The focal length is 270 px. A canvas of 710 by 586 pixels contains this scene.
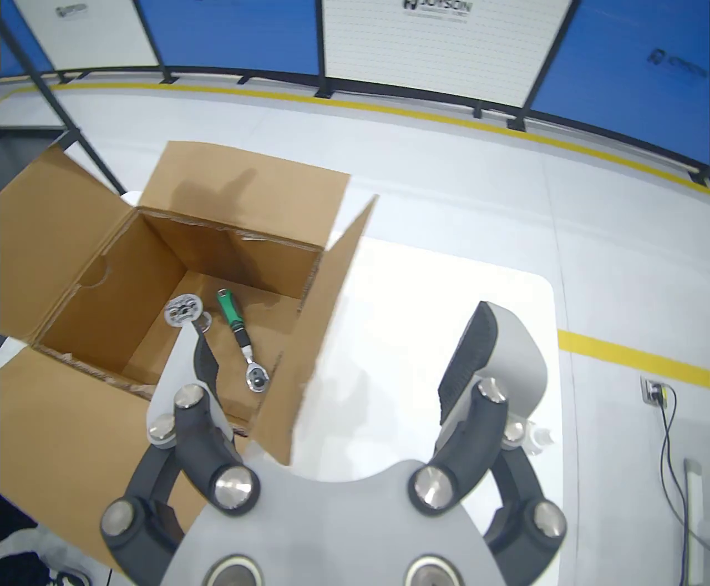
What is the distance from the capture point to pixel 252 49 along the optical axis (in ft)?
6.567

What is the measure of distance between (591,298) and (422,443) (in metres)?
1.347

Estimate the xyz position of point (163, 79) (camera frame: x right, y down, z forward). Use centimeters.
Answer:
(-164.4, -185.0, 228.0)

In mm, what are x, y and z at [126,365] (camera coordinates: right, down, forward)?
(-361, 134, 429)

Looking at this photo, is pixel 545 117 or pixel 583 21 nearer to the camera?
pixel 583 21

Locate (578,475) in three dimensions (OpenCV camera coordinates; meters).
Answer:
(0.801, 0.655, 0.845)

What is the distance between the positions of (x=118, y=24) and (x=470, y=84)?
2.855 m

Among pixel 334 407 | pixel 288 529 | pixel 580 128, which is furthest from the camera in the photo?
pixel 580 128

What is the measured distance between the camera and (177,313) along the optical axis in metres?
0.418

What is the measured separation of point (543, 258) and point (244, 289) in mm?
1471

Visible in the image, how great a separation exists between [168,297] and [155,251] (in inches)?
3.73

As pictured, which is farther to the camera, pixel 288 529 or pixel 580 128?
pixel 580 128

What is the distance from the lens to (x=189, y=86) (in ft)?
7.219

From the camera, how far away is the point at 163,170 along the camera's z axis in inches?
15.78

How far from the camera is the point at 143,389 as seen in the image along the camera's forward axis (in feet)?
0.901

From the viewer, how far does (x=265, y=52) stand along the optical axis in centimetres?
201.1

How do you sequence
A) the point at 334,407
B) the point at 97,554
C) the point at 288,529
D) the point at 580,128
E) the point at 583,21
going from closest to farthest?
the point at 288,529, the point at 97,554, the point at 334,407, the point at 583,21, the point at 580,128

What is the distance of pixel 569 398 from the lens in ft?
3.212

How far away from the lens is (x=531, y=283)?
1.644 ft

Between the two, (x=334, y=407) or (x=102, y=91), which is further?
(x=102, y=91)

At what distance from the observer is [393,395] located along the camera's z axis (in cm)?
41.2

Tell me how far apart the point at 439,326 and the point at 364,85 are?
2.259 metres

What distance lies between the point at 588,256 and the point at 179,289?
1.804m
